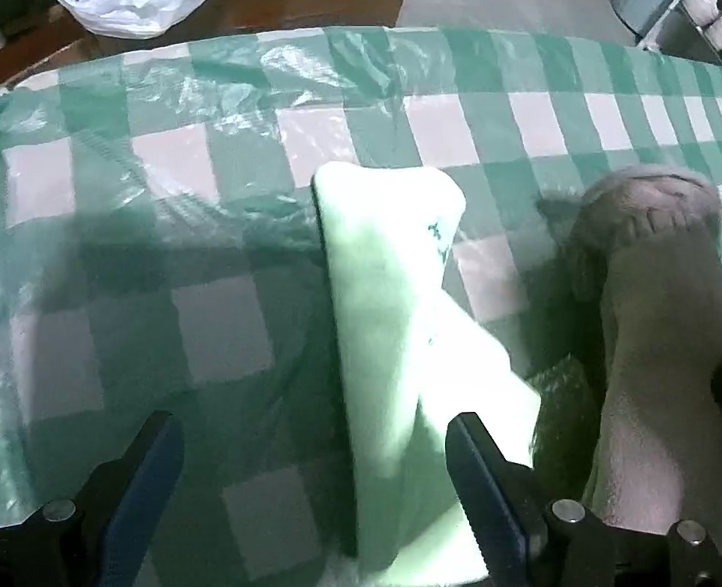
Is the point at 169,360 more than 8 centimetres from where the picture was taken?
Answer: Yes
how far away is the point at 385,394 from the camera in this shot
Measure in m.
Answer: 0.136 metres.
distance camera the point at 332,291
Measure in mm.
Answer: The depth is 161 millimetres.
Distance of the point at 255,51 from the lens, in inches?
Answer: The depth is 6.8 inches.
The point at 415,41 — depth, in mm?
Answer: 195 millimetres from the camera.
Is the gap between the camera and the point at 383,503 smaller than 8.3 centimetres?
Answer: No
